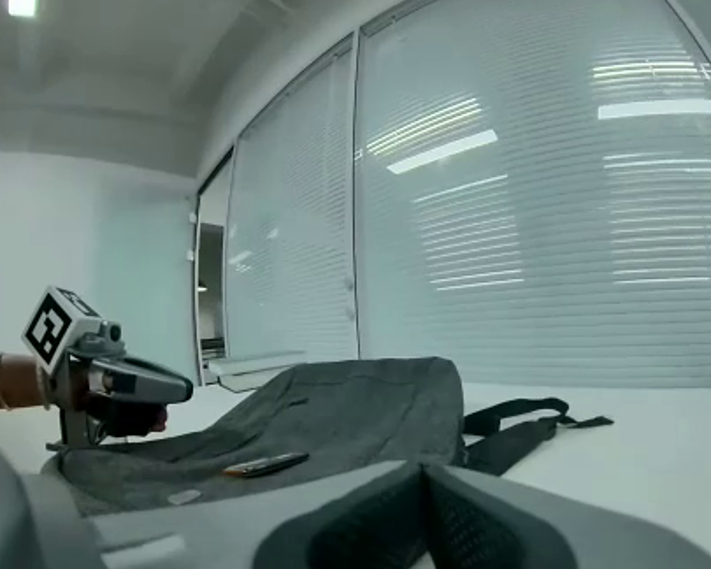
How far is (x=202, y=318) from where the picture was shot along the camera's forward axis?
2549 millimetres

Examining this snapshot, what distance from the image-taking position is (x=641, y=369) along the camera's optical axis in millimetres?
316

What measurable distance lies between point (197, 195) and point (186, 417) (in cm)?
271.8

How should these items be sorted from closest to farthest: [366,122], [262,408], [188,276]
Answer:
[262,408]
[366,122]
[188,276]

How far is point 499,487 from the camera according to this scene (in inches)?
2.45

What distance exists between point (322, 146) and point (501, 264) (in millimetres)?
904

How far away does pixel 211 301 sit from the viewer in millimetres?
2607

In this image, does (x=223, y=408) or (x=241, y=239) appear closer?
(x=223, y=408)

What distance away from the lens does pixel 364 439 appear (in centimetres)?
23.9

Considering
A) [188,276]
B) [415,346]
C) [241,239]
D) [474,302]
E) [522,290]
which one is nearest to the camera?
[522,290]

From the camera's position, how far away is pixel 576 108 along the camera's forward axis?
0.457m

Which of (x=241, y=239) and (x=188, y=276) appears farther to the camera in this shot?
(x=188, y=276)

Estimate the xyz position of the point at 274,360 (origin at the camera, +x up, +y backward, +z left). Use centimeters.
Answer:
(-21.3, -75.4, 23.9)

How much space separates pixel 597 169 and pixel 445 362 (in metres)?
0.561

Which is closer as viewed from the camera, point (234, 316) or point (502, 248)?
point (502, 248)

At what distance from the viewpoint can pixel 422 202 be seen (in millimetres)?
738

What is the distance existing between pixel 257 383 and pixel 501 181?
833mm

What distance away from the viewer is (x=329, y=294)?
970 millimetres

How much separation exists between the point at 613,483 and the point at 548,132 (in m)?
0.721

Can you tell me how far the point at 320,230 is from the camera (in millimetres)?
1044

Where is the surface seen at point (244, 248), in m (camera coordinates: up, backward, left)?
(0.214, -1.558, 0.638)

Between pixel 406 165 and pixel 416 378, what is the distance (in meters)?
0.674

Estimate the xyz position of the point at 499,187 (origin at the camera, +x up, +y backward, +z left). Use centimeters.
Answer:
(25.5, -58.4, -34.0)
